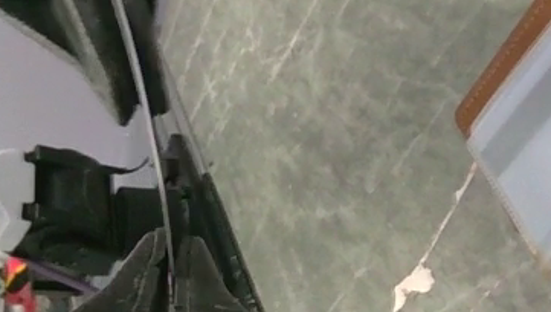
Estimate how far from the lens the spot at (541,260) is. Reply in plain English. The spot at (541,260) sits about 22.7 cm away.
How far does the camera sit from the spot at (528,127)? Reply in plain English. Somewhere near 23.2 cm.
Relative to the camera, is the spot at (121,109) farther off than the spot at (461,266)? Nope.
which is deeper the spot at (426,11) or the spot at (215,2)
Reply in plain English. Probably the spot at (215,2).
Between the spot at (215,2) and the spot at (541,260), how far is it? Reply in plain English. Looks like 41.1 cm.
